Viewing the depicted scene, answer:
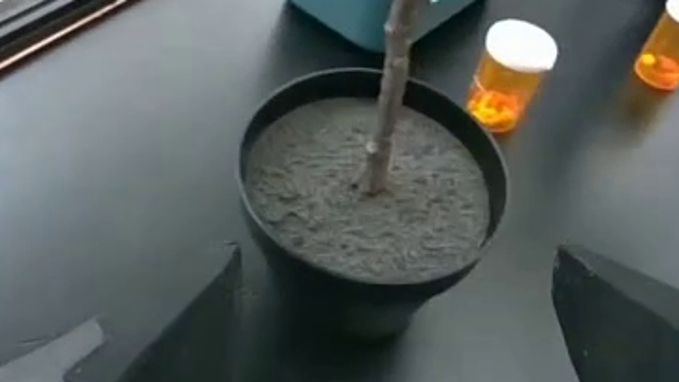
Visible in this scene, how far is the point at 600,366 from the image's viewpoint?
9.1 centimetres

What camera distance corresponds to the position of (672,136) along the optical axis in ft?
1.462

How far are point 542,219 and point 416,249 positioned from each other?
15.6 centimetres

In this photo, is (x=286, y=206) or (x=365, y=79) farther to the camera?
(x=365, y=79)

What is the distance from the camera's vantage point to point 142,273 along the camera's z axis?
0.328 metres

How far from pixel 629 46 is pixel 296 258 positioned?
407 mm

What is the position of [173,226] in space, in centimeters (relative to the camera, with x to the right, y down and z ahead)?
(-9.4, 2.0, 34.8)

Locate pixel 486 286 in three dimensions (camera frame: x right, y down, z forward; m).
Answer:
(0.084, 0.054, 0.348)

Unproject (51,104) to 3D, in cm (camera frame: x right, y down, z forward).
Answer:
(-18.6, -5.6, 39.2)

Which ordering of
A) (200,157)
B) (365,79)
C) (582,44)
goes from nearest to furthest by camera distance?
(365,79)
(200,157)
(582,44)

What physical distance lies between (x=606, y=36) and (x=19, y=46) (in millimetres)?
462

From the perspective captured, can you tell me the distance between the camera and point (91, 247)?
0.333 meters

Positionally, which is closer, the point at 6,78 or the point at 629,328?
the point at 629,328

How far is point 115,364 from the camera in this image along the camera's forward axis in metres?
0.064

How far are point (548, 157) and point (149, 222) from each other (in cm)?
26.5

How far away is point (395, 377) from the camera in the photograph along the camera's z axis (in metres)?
0.311

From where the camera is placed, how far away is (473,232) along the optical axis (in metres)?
0.265

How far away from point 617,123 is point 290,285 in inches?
11.95

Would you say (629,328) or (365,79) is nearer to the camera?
(629,328)

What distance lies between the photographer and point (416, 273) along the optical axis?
25.1 cm

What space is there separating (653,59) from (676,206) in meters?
0.134

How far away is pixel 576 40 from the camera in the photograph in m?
0.505

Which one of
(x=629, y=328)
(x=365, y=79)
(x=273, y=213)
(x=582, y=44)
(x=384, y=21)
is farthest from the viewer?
(x=582, y=44)
